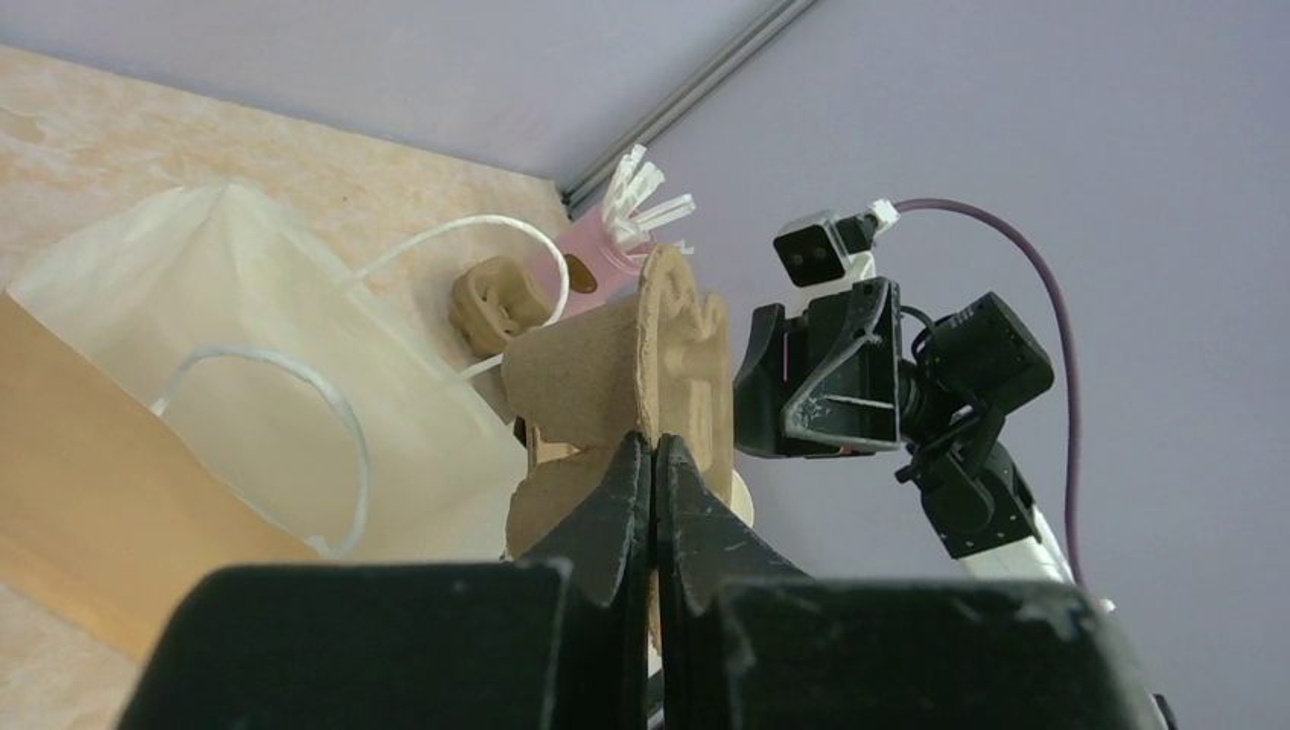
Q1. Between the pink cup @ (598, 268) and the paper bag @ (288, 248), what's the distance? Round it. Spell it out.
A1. Twenty inches.

